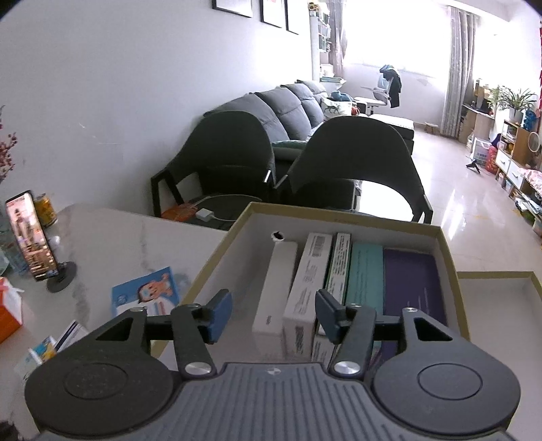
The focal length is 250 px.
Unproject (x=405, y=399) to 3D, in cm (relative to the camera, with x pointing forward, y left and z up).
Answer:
(4.0, -2.8, -3.5)

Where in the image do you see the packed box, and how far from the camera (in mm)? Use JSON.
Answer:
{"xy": [342, 221], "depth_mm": 295}

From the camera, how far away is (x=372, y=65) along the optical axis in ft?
10.977

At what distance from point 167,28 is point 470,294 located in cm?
136.4

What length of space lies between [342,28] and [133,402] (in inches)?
186.11

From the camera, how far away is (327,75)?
3394 mm

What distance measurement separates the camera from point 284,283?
27.8 centimetres

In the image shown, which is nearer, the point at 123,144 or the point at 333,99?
the point at 123,144

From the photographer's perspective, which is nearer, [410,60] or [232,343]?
[232,343]

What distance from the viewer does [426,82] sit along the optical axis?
123.85 inches

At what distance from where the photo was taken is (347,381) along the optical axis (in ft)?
0.160

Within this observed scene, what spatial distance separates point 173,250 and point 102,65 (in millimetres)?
765

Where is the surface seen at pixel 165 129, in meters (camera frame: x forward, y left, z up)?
(1.004, 0.487, 0.480)

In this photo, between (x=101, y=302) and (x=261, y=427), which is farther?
(x=101, y=302)

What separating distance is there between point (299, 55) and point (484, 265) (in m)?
2.870

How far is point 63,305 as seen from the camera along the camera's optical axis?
0.329 metres

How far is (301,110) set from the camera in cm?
199.8

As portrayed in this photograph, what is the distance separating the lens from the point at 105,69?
23.67 inches
